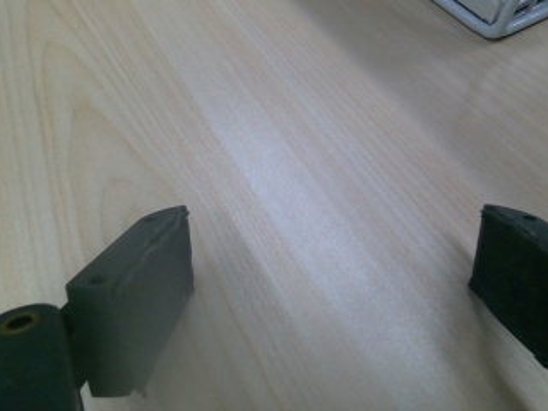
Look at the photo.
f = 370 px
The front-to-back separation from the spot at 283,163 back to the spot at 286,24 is 3.3 centimetres.
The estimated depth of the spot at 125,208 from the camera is 11.9 centimetres.
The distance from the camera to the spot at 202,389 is 9.3 centimetres.
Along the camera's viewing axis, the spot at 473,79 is 13.6 centimetres out.
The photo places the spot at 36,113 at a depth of 14.2 centimetres.
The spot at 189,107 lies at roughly 13.9 centimetres from the camera.
